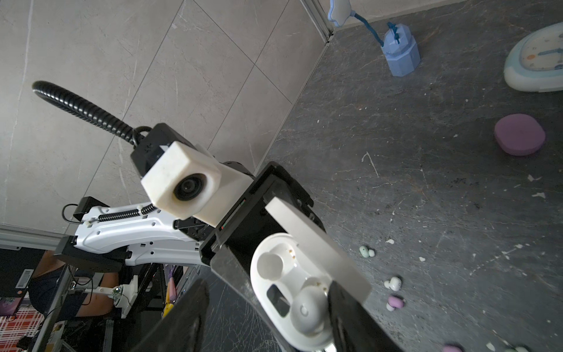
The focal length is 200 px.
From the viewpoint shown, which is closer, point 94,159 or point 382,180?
point 382,180

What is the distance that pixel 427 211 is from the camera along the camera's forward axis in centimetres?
35.2

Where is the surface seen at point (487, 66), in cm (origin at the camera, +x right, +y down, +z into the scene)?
(40.5, -19.1, 36.6)

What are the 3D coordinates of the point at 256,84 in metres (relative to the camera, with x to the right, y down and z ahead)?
(-0.051, -0.316, 0.718)

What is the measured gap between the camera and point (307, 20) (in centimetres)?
73.6

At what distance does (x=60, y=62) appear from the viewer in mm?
456

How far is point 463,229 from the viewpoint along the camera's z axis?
313 millimetres

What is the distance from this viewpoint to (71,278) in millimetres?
683

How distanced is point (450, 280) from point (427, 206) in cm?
11.3

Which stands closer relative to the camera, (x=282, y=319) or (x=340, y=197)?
(x=282, y=319)

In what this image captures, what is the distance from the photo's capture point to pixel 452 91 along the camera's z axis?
39.2 cm

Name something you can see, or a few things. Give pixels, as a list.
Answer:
- closed mauve oval case (519, 138)

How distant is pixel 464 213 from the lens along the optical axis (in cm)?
31.8

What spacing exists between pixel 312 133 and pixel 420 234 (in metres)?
0.38

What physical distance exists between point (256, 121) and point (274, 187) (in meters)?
0.66

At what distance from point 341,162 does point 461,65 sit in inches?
11.42

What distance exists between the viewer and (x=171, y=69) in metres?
0.57
